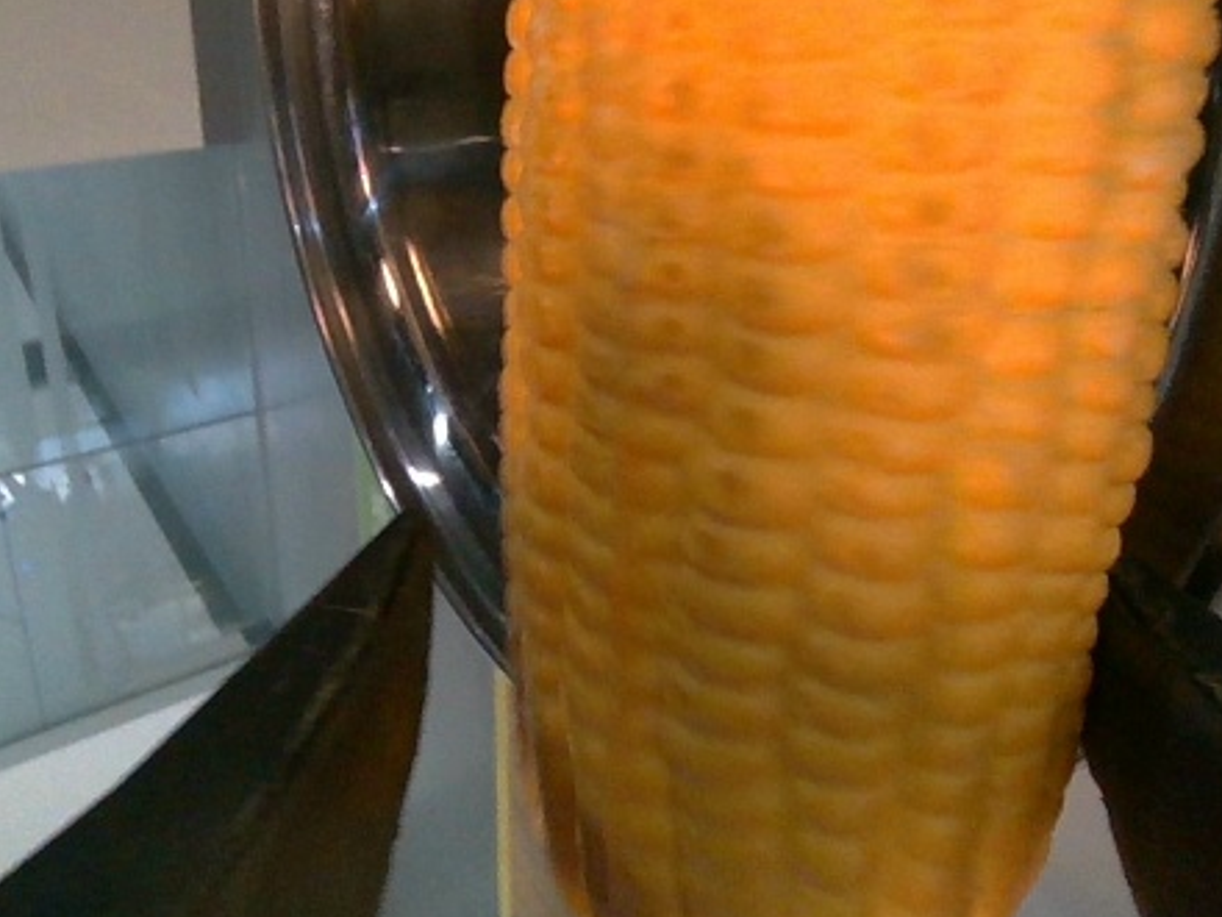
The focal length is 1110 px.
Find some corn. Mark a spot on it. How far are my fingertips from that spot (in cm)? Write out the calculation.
Where the fingertips would meet: pixel (731, 556), depth ≈ 10.0 cm
Corn: pixel (842, 323), depth ≈ 7.0 cm
Forward = object depth - fingertip depth = 7.0 - 10.0 = -3.0 cm
Right of the fingertips ≈ 0.5 cm
Down from the fingertips ≈ -2.1 cm
Distance = √(forward² + right² + down²) = √((-3.0)² + 0.5² + (-2.1)²) = 3.7 cm
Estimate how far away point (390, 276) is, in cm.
25.9
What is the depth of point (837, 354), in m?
0.071
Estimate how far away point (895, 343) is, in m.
0.070
